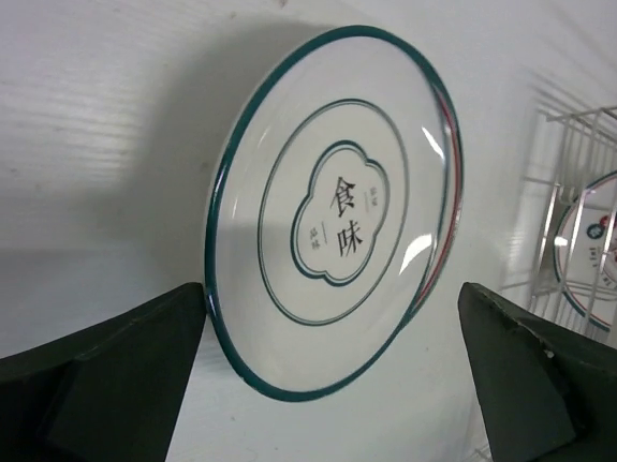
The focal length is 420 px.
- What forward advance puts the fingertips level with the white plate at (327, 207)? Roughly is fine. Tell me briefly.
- It's 7 centimeters.
